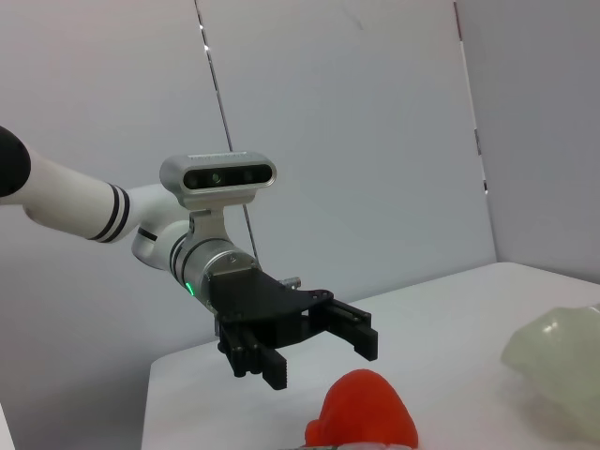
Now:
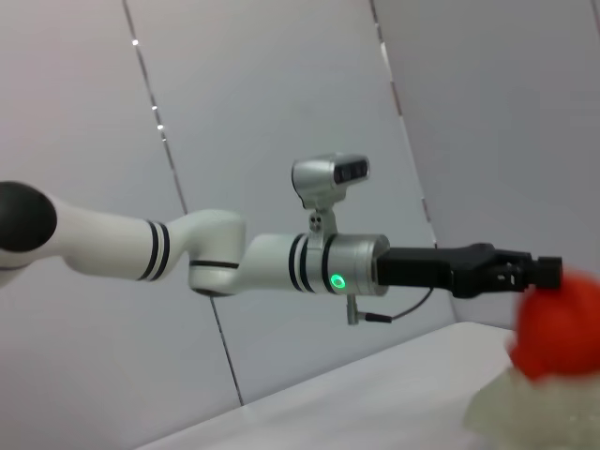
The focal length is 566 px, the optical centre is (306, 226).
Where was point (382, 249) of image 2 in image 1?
moved
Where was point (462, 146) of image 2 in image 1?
[525, 73]
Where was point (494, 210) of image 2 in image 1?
[553, 145]
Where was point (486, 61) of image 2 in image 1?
out of view
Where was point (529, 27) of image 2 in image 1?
out of view
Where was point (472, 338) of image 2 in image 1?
[514, 279]
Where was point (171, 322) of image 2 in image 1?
hidden
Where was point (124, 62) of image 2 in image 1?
out of view
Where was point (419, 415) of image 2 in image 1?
[452, 349]
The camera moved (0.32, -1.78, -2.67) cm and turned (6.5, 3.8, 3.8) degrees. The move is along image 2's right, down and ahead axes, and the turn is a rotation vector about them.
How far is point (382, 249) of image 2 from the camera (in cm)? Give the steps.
Same point in image 1: it moved, so can't triangulate
Depth by eye: about 54.0 cm
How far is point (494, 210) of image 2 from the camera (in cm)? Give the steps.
Same point in image 1: (553, 145)
Lens distortion: small
Corrected for the turn = (553, 145) rotated by (-6.5, -3.8, -3.8) degrees = (504, 197)
Disparity in y = 197 - 210 = -13 px
Pixels from centre = 197 - 226 = -29 px
Depth = (focal length * move down - pixels from centre * move ahead) / disparity = (566 * (-1.78) - (-29) * (-2.67)) / (-13) = (-1007.48 - 77.43) / (-13) = -1084.91 / (-13) = 83.5 cm
